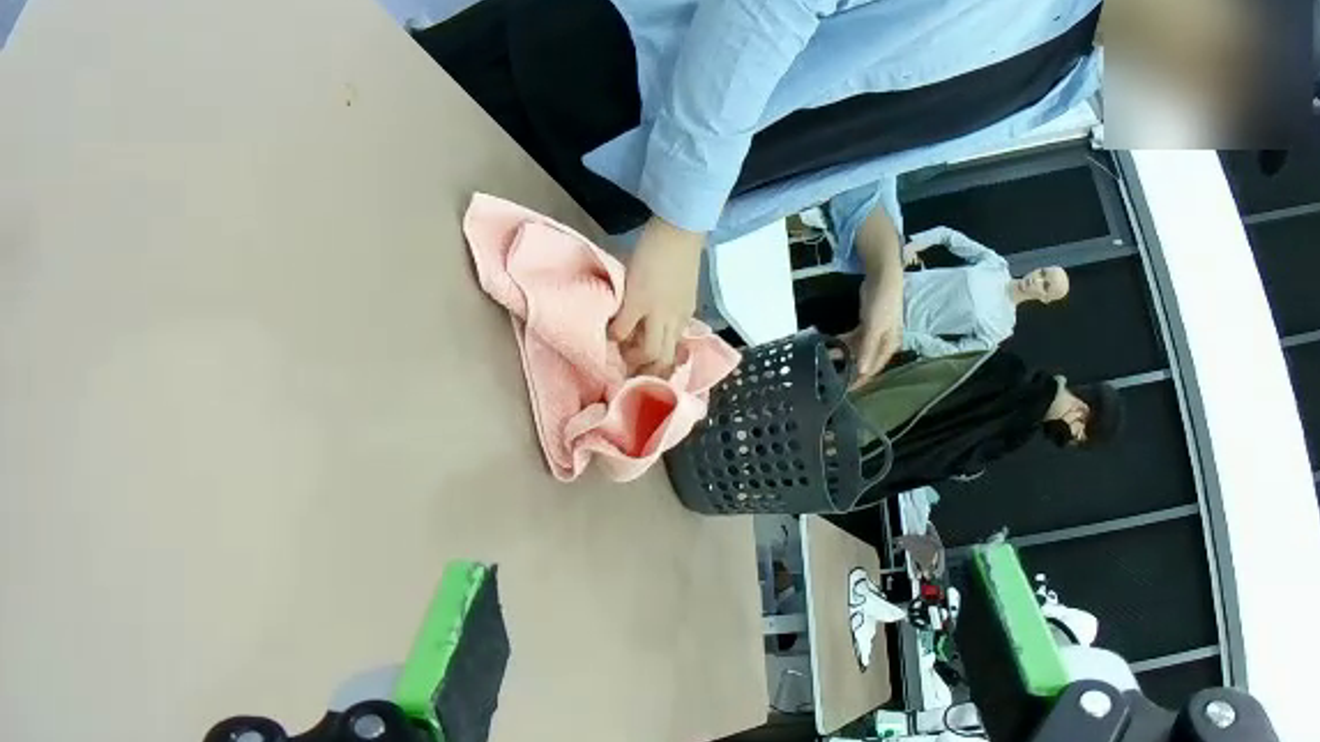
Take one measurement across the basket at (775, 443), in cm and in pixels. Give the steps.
Actual size: about 20.5 cm
Edges: (778, 342), (778, 512)
Apparent size = 512 - 342 = 170 px
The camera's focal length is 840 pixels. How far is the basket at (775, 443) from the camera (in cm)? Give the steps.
Distance = focal length * actual size / apparent size = 840 * 20.5 / 170 = 101.3 cm
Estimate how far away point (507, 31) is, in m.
0.81
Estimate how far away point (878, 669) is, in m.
2.75
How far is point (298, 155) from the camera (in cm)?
48.9
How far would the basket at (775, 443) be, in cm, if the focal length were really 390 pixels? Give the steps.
Distance = focal length * actual size / apparent size = 390 * 20.5 / 170 = 47.0 cm
